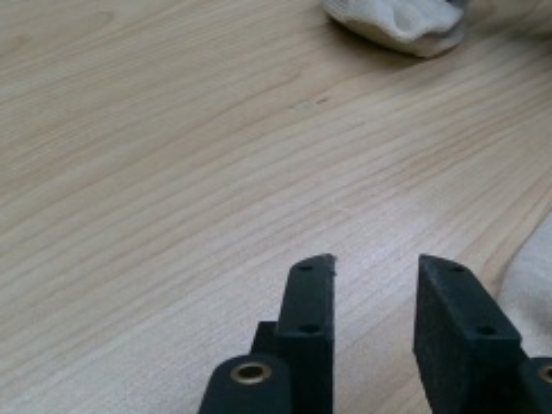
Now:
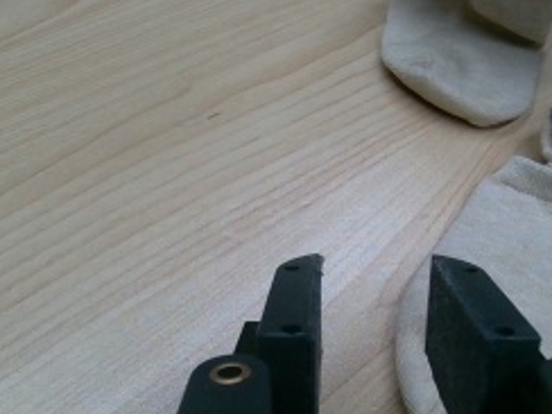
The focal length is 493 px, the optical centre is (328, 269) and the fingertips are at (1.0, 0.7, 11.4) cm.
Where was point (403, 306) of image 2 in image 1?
[505, 283]
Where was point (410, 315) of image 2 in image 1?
[511, 291]
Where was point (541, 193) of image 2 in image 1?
out of view
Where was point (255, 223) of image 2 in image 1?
[363, 200]
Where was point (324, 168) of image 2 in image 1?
[427, 154]
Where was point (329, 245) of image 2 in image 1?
[432, 224]
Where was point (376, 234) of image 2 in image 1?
[477, 217]
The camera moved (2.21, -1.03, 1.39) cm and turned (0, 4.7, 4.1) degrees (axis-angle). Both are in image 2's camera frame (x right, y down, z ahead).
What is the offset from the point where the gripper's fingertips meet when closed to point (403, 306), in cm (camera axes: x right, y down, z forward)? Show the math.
Match in image 1: (505, 283)
Lens distortion: small
Without the rotation = (505, 283) rotated by (0, -4.7, -4.1) degrees = (461, 272)
Disparity in x = 461 − 403 = 58 px
Pixels from centre = 461 − 328 = 133 px
Depth = (focal length × move right − pixels from centre × move ahead) / disparity = (493 × 2.21 − 133 × 1.39) / 58 = (1089.53 − 184.87) / 58 = 904.66 / 58 = 15.6 cm
Right of the camera = (x − centre x) × depth / focal length = (403 − 328) × 15.6 / 493 = 2.4 cm
Down from the camera = (y − centre y) × depth / focal length = (306 − 269) × 15.6 / 493 = 1.2 cm
Offset = (right, down, depth) − fingertips = (2.4, 1.2, 15.6) − (1.0, 0.7, 11.4) = (1.4, 0.5, 4.2) cm
Would closing now pinch that exact spot? no
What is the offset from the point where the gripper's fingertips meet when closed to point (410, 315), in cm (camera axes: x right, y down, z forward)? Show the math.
Match in image 1: (511, 291)
Lens distortion: small
Without the rotation = (511, 291) rotated by (0, -4.7, -4.1) degrees = (467, 279)
Disparity in x = 467 − 410 = 57 px
Pixels from centre = 467 − 328 = 139 px
Depth = (focal length × move right − pixels from centre × move ahead) / disparity = (493 × 2.21 − 139 × 1.39) / 57 = (1089.53 − 193.21) / 57 = 896.32 / 57 = 15.7 cm
Right of the camera = (x − centre x) × depth / focal length = (410 − 328) × 15.7 / 493 = 2.6 cm
Down from the camera = (y − centre y) × depth / focal length = (315 − 269) × 15.7 / 493 = 1.5 cm
Offset = (right, down, depth) − fingertips = (2.6, 1.5, 15.7) − (1.0, 0.7, 11.4) = (1.6, 0.8, 4.3) cm
Would closing now pinch that exact spot? no
